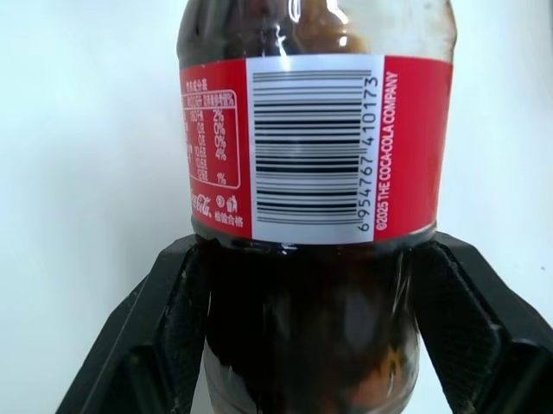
Estimate how far from the lens the surface at (238, 185) is. Approx. 64mm.
need distance the surface at (405, 182) to the surface at (422, 222) Approx. 12mm.
Compute the depth of the surface at (390, 335) in camera coordinates. Approx. 76mm.
Along the viewing direction, how far away is the surface at (422, 222)? Approx. 72mm.
